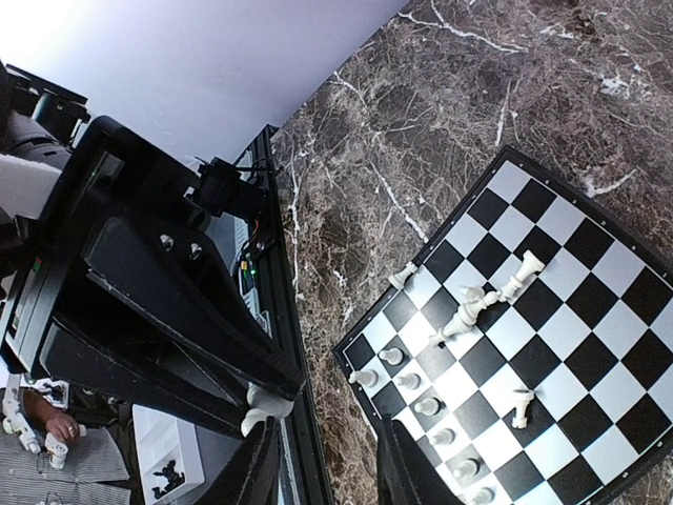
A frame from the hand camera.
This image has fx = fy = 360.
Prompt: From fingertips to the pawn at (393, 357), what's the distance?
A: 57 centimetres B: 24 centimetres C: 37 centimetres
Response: B: 24 centimetres

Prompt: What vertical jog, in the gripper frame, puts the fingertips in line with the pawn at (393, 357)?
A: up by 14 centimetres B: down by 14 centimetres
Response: B: down by 14 centimetres

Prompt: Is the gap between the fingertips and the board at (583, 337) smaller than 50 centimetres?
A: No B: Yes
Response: B: Yes

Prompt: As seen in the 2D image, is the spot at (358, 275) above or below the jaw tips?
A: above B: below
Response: A: above

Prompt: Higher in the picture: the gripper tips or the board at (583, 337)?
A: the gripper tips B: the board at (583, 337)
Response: B: the board at (583, 337)

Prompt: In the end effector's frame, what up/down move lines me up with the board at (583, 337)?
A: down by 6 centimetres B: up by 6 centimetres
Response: A: down by 6 centimetres

